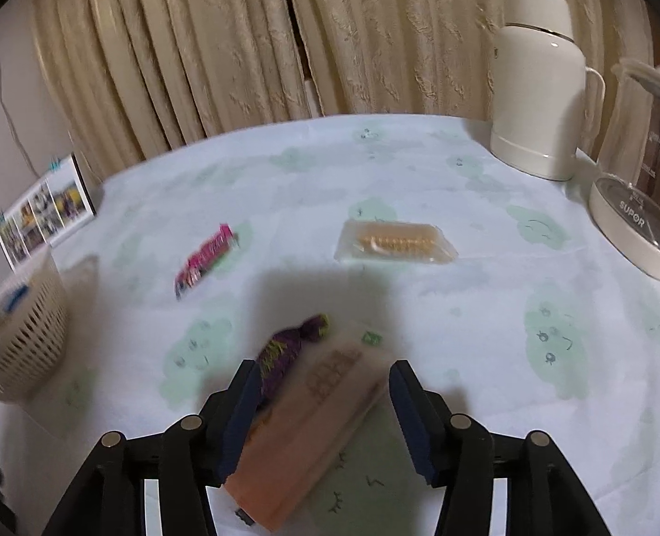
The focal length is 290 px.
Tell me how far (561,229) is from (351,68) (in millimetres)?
658

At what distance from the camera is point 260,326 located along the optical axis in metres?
0.172

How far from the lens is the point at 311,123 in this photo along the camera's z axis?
1.289ft

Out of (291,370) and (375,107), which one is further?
(375,107)

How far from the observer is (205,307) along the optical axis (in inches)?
7.49

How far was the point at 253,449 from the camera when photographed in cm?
10.6

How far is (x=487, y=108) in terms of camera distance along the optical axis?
667mm

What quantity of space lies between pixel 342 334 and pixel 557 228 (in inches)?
8.37

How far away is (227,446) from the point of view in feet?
0.218

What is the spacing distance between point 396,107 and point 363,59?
0.678ft

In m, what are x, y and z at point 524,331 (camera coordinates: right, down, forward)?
(0.115, 0.034, 0.138)

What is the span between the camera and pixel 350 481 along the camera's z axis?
3.93 inches

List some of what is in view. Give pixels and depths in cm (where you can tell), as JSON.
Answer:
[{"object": "purple twisted-wrapper candy", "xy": [291, 349], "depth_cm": 14.6}, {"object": "white thermos jug", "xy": [538, 88]}, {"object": "long peach-coloured flat snack packet", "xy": [312, 438], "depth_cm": 11.1}, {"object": "clear electric kettle", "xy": [648, 176]}, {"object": "pink-and-black wrapped snack bar", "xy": [207, 260], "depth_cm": 21.3}]

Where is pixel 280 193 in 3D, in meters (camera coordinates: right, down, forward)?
(-0.051, -0.078, 0.290)

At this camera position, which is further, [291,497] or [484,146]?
[484,146]

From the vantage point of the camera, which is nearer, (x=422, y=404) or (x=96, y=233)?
(x=422, y=404)

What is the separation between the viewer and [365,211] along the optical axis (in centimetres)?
24.4

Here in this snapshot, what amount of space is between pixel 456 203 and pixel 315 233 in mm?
129
